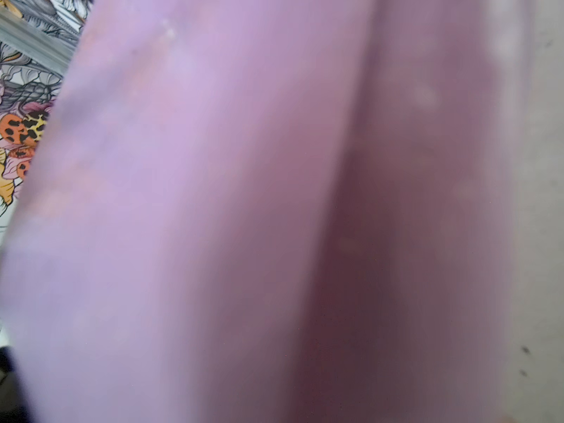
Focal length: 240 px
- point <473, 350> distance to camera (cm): 7
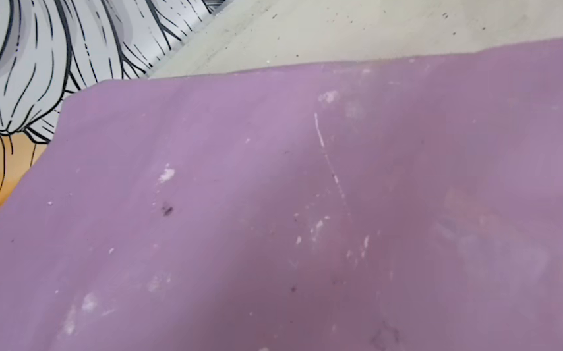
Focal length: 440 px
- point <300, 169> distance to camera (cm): 12
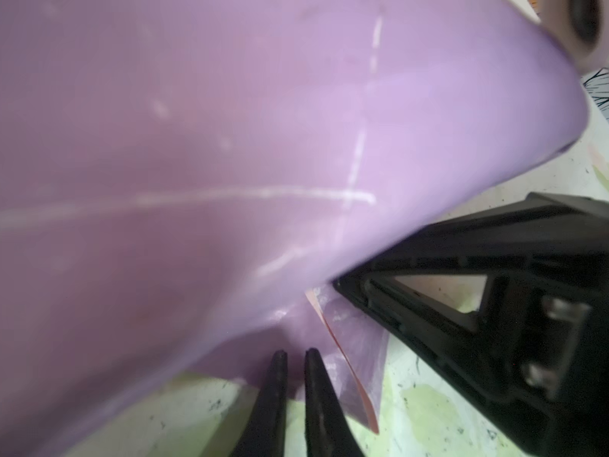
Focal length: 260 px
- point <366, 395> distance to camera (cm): 11
